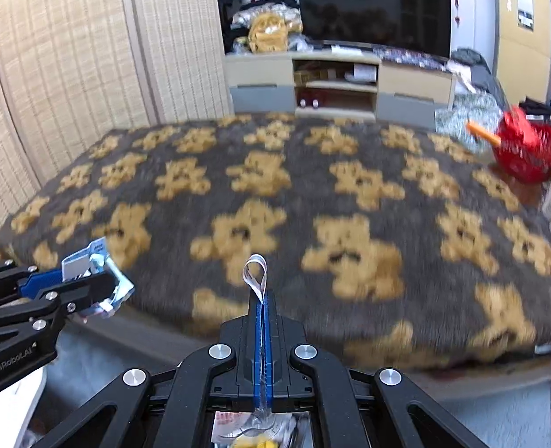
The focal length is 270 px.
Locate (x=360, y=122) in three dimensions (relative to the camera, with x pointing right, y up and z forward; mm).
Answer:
(207, 246, 607)

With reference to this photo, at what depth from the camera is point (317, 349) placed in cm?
8.0

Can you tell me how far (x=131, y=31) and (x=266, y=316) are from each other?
939 mm

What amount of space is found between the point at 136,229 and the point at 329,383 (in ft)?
1.177

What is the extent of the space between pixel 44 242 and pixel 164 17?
2.754 feet

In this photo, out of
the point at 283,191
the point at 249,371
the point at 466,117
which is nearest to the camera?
the point at 249,371

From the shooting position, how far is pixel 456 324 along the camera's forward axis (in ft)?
0.717

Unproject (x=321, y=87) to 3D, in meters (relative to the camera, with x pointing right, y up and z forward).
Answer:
(0.298, 0.851, 1.541)

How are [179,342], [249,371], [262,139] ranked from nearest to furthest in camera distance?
[249,371]
[179,342]
[262,139]

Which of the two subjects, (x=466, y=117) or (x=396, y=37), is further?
(x=396, y=37)

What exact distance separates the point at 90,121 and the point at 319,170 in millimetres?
769

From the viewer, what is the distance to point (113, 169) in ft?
1.681

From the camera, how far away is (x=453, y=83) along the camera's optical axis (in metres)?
1.211

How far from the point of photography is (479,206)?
13.90 inches

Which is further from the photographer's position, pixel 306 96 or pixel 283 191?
pixel 306 96

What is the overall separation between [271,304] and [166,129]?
2.253 ft

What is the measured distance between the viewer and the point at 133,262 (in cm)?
30.7

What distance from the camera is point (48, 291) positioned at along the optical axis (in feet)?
0.347

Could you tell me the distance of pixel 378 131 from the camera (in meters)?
0.563

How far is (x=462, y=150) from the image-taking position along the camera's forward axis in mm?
507

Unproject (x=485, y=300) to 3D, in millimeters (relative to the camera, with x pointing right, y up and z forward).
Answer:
(239, -83, 231)

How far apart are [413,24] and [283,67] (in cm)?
101.8

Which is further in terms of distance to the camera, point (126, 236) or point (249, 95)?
point (249, 95)
